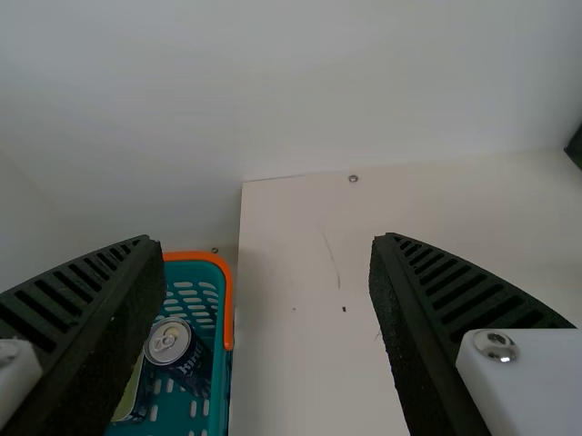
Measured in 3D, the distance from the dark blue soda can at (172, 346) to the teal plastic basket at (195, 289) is 8.7 centimeters.
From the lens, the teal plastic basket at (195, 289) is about 46.3 centimeters away.
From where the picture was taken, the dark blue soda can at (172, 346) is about 39.1 centimeters away.
